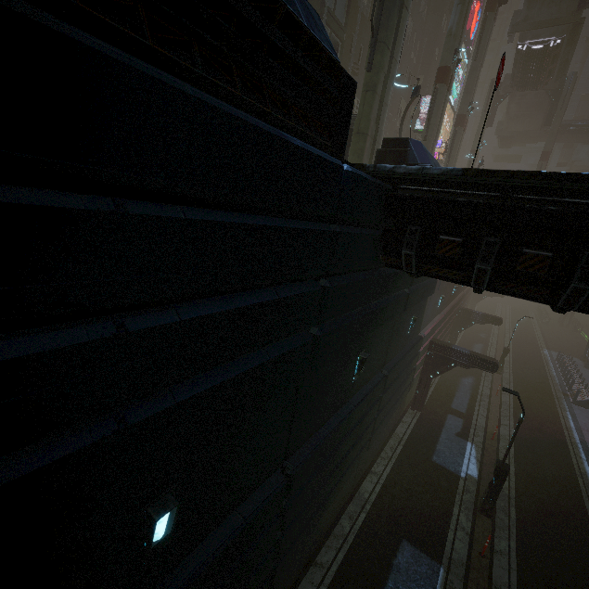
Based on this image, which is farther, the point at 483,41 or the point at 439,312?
the point at 483,41

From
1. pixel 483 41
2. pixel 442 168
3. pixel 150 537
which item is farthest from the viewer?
pixel 483 41

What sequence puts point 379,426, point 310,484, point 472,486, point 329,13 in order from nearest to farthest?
point 310,484 → point 379,426 → point 472,486 → point 329,13

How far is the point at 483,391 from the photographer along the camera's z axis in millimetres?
23016

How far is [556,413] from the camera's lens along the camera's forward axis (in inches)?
850

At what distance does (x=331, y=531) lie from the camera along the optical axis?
434 inches

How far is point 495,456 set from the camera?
1619 centimetres

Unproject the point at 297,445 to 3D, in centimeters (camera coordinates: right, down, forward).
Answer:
(7, 331, 650)

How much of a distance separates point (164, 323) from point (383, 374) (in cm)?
965

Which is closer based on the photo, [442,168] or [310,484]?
[442,168]

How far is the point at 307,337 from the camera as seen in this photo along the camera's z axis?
5106mm

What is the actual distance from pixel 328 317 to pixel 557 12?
4236 cm

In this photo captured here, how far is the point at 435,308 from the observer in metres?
17.6

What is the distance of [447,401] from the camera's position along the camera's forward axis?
68.7 ft

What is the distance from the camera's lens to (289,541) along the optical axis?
23.7 feet

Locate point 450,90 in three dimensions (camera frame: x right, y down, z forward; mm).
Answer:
(11489, -15007, 21772)

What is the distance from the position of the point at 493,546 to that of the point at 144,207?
1642 cm

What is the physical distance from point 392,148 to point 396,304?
5.61 meters

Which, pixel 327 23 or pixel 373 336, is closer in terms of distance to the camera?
pixel 373 336

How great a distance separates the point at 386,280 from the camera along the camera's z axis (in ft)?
25.2

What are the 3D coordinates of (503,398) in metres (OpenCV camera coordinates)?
(15.92, 7.91, 22.56)

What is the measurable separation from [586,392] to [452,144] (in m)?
24.3

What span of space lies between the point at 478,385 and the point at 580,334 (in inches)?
1381
